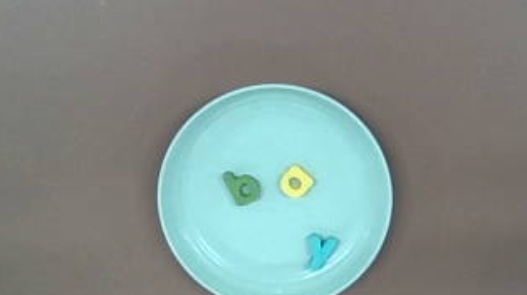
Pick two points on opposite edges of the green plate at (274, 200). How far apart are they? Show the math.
Actual size ≈ 20.0 cm
Edge pixels: (156, 197), (393, 197)
Apparent size = 393 − 156 = 237 px
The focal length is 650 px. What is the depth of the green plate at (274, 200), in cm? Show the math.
Depth = focal length × actual size ÷ apparent size = 650 × 20.0 ÷ 237 = 54.9 cm
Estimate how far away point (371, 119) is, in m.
0.560
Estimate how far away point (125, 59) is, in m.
0.558
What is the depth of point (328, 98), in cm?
53.5
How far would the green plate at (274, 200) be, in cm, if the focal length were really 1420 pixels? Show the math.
Depth = focal length × actual size ÷ apparent size = 1420 × 20.0 ÷ 237 = 119.8 cm
